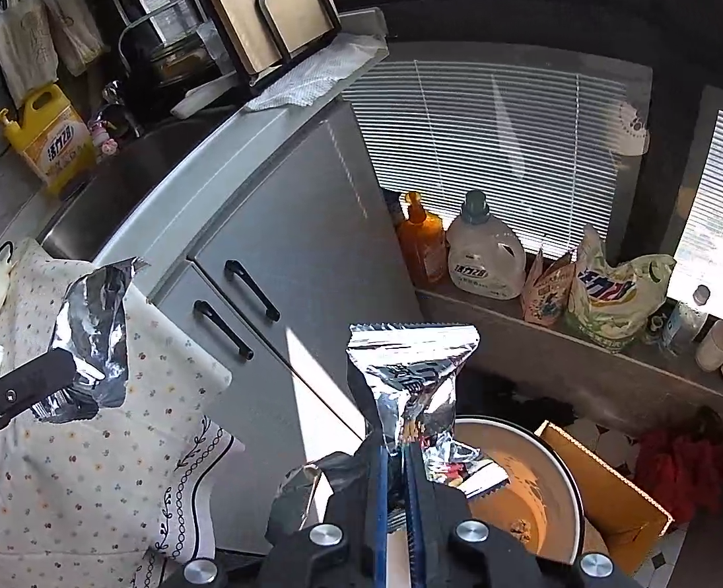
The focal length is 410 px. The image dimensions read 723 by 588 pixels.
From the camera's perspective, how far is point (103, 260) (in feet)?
1.266

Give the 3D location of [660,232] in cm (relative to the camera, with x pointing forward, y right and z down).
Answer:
(56.0, 51.2, -12.7)

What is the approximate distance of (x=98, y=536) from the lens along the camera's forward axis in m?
0.313

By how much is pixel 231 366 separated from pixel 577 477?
0.607 meters

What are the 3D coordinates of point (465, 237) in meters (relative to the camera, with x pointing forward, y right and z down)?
(0.753, 0.195, -0.110)

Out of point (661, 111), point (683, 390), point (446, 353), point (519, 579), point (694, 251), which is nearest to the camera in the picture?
point (519, 579)

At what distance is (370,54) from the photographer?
0.518 meters

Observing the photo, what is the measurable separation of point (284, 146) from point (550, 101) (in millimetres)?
400

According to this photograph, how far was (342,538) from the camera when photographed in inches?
2.80

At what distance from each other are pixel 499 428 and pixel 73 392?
37.3cm

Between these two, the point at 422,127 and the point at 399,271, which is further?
the point at 399,271

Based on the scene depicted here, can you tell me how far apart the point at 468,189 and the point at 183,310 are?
0.586 m

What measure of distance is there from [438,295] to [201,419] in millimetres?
592

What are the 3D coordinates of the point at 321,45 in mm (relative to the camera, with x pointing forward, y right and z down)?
(552, -68, -393)

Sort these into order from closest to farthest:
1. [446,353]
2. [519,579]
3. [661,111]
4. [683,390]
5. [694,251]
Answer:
[519,579]
[446,353]
[661,111]
[694,251]
[683,390]

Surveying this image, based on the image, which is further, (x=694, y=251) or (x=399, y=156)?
(x=399, y=156)

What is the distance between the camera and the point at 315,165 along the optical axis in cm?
54.0

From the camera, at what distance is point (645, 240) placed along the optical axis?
594 mm

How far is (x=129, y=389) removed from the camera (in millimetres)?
352

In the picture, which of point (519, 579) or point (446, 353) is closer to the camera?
point (519, 579)

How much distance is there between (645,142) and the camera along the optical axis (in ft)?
1.549

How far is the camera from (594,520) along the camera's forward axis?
611 mm

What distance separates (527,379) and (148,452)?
0.912m
